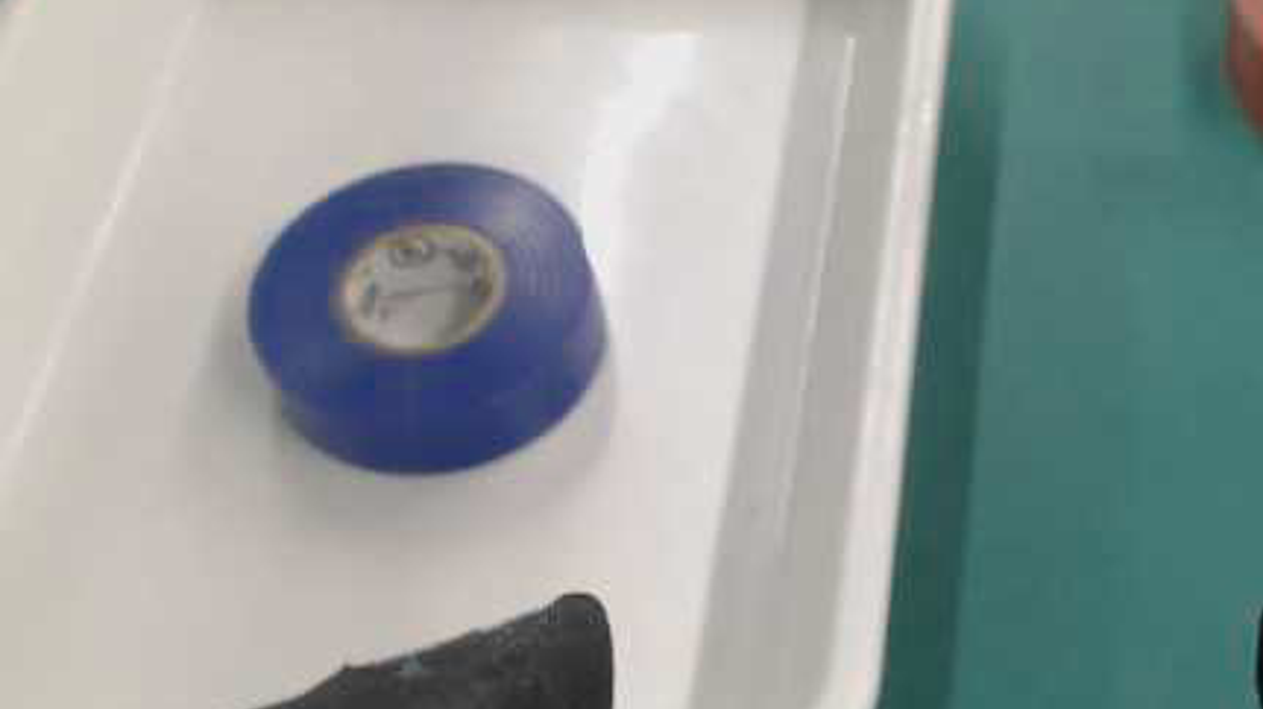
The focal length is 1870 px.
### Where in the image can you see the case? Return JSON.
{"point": [795, 461]}

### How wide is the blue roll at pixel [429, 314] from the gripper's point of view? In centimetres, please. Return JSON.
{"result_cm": 7.2}

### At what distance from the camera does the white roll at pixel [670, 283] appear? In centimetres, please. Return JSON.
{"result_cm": null}

